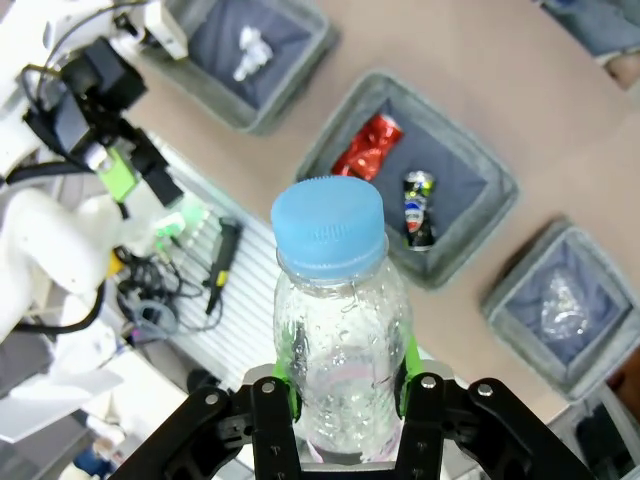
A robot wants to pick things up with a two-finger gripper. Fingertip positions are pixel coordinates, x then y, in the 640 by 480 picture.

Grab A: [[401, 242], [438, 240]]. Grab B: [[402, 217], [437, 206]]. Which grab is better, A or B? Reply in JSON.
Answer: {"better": "B", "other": "off_balance"}

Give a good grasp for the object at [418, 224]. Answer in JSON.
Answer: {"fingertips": [[399, 208], [437, 208]]}

